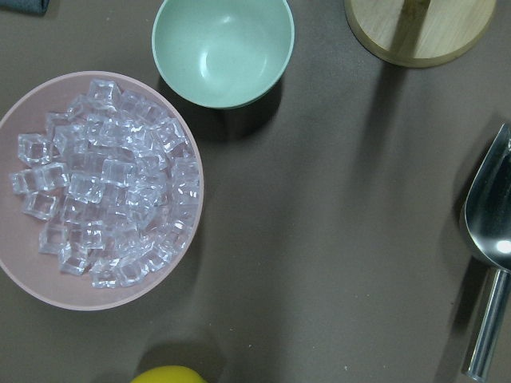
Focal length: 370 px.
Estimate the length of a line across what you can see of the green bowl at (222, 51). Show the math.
True size ≈ 13.0 cm
Opposite edges: (153, 54), (290, 54)
Apparent size = 290 − 153 = 137 px
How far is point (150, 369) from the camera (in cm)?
38.9
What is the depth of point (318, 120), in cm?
38.8
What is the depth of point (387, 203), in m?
0.375
